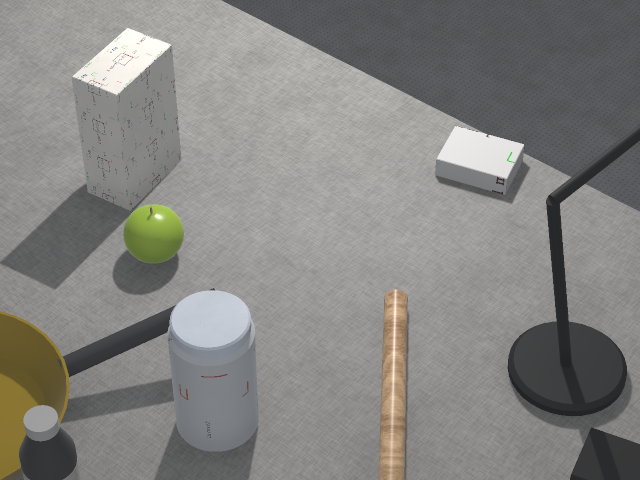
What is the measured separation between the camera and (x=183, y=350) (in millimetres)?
1437

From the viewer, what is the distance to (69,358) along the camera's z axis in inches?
61.31

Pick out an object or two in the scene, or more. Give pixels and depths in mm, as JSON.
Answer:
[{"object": "bottle", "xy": [47, 447], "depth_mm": 1373}, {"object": "box", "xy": [128, 118], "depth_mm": 1694}]

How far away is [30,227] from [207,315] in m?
0.39

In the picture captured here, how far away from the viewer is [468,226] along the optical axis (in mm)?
1757

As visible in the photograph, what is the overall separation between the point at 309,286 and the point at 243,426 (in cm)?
22.9

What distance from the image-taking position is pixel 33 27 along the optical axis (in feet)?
6.62

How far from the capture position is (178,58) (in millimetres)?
1973

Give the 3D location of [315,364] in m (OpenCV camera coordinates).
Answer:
(-0.005, 0.129, 1.612)

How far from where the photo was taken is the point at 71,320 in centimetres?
165.5

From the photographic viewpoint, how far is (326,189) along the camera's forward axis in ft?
5.91

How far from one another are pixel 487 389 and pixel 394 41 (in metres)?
2.04

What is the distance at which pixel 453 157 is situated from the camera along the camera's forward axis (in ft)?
5.91

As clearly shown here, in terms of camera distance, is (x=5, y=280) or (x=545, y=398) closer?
(x=545, y=398)

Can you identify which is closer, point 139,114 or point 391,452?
point 391,452

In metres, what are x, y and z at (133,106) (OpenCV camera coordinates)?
(-0.202, -0.145, 1.694)

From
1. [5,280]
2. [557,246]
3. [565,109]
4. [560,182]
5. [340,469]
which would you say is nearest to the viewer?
[557,246]

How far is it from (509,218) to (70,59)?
60.3 cm
